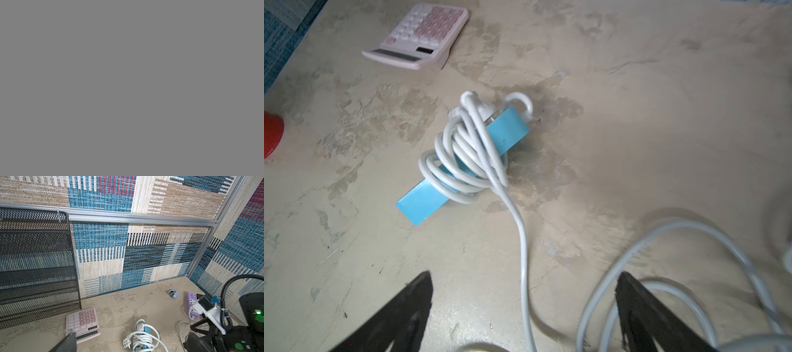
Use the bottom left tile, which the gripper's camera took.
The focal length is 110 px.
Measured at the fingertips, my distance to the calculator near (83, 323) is 43.5cm.
